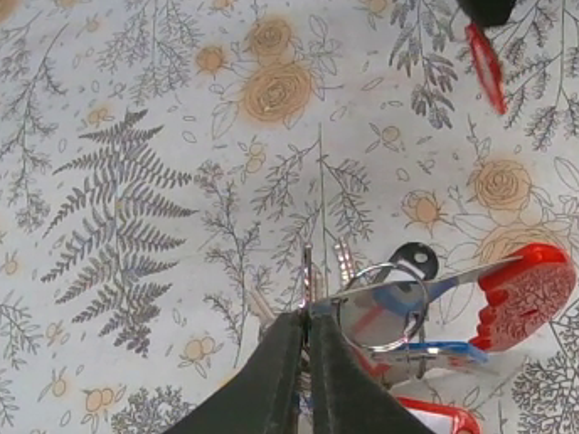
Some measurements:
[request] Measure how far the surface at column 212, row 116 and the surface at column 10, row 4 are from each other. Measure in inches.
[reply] roughly 8.9 inches
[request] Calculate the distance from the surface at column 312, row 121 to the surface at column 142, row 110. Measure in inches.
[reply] roughly 4.5 inches
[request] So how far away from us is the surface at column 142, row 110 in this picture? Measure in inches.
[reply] roughly 16.2 inches
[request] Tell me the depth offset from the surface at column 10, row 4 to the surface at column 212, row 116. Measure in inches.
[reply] roughly -4.6 inches
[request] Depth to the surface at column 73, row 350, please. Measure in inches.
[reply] roughly 13.9 inches
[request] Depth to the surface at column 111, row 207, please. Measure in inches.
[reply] roughly 15.2 inches
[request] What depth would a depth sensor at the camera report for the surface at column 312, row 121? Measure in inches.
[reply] roughly 14.2 inches
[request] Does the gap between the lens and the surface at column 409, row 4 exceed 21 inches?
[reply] nope
